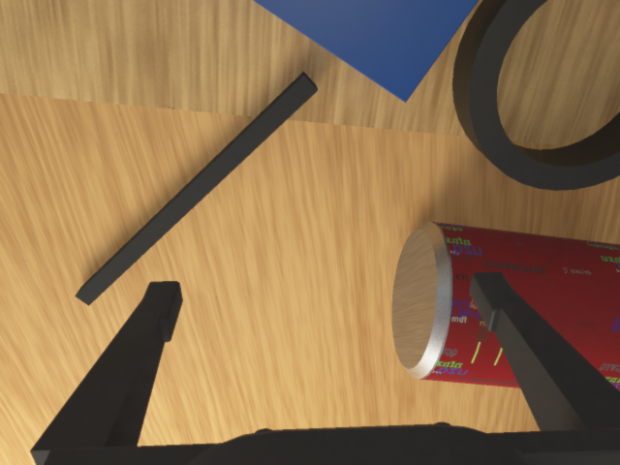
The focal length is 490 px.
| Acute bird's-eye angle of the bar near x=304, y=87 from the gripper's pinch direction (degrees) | 42° |
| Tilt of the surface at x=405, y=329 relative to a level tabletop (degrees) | 90° |
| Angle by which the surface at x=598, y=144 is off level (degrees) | 90° |
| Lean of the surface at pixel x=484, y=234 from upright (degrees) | 4° |
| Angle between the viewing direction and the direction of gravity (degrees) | 28° |
